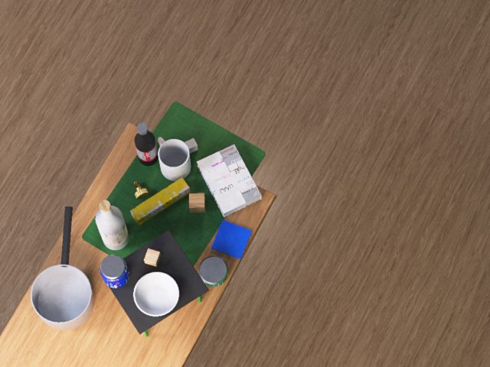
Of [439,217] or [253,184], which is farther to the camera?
[439,217]

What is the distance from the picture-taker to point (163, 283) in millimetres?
3360

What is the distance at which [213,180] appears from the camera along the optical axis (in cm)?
359.1

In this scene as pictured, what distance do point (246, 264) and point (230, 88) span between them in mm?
716

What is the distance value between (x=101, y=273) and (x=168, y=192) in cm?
38.4

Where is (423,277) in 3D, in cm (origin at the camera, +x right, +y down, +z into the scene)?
(65.8, 34.8, 449.8)

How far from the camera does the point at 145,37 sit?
4.825 metres

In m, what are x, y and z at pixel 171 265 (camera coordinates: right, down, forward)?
(-0.205, 0.228, 3.385)

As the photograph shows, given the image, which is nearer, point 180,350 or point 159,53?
point 180,350

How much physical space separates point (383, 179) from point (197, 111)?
0.759 meters

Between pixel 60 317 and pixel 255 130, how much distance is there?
1.459 meters

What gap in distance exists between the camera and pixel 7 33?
483.2cm

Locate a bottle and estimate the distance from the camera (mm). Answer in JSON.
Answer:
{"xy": [145, 145], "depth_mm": 3499}

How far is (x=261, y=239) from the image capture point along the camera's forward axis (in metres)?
4.548

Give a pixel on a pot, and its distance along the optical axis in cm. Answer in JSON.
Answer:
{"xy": [63, 289], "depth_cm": 351.3}

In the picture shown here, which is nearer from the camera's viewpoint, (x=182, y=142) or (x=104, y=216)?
(x=104, y=216)

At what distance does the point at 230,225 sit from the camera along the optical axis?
357.4 cm

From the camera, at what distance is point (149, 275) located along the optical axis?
334.8 cm

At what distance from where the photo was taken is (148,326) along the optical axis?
10.920 feet
